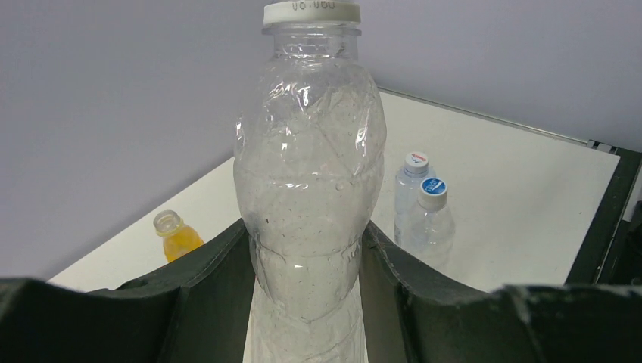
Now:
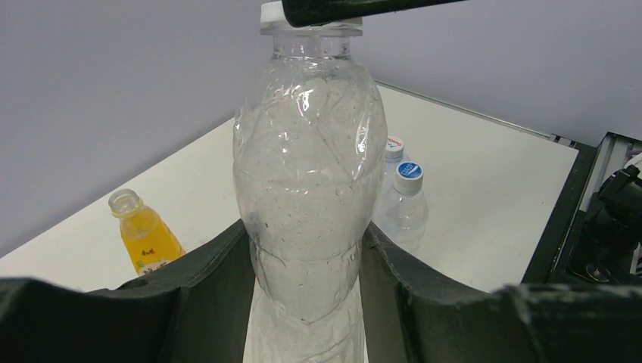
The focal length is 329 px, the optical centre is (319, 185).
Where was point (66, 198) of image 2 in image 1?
[114, 217]
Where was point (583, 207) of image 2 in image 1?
[626, 217]
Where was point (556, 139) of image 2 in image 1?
[594, 145]
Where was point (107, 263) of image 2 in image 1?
hidden
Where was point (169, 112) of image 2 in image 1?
[204, 134]
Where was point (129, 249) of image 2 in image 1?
hidden
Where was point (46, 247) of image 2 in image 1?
[98, 263]
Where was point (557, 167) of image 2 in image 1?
[596, 175]
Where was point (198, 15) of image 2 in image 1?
[229, 43]
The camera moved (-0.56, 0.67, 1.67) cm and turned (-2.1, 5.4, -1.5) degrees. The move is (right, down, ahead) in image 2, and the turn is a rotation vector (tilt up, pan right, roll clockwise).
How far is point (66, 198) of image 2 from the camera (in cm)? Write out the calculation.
In image 1: (114, 217)
Lens distortion: small
Corrected for the turn = (114, 217) rotated by (2.1, -5.4, 1.5) degrees = (68, 200)
Parallax in x = 68 - 66 = 2 px, too small to triangulate
Depth by eye ≈ 61.6 cm
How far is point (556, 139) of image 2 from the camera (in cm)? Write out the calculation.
In image 1: (594, 145)
Lens distortion: small
Corrected for the turn = (594, 145) rotated by (2.1, -5.4, 1.5) degrees = (547, 142)
Parallax in x = 547 - 556 = -9 px, too small to triangulate
Depth by eye ≈ 72.8 cm
